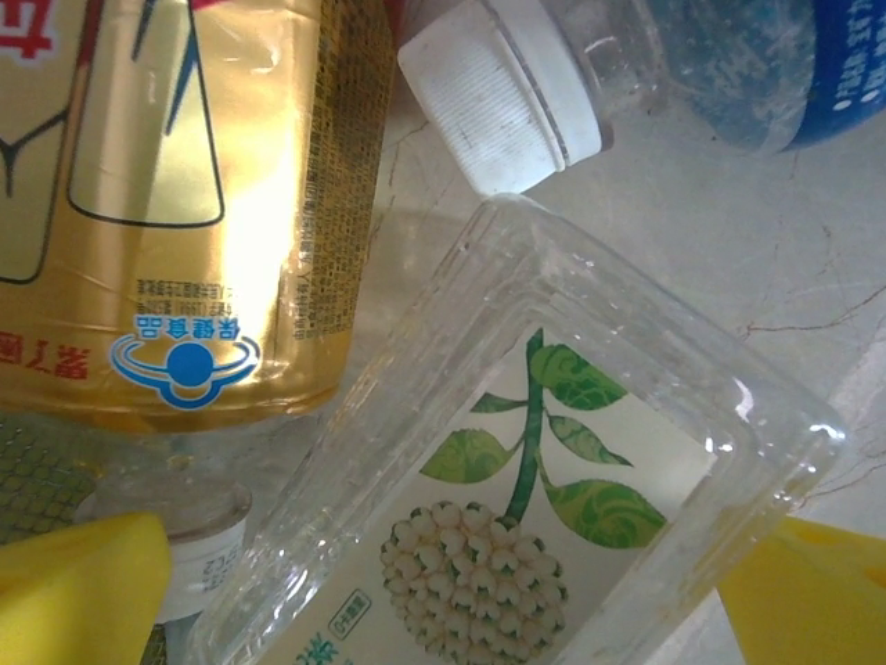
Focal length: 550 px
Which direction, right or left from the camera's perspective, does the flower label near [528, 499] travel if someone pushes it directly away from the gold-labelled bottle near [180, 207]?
right

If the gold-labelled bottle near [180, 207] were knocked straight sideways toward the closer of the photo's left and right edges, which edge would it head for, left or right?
left

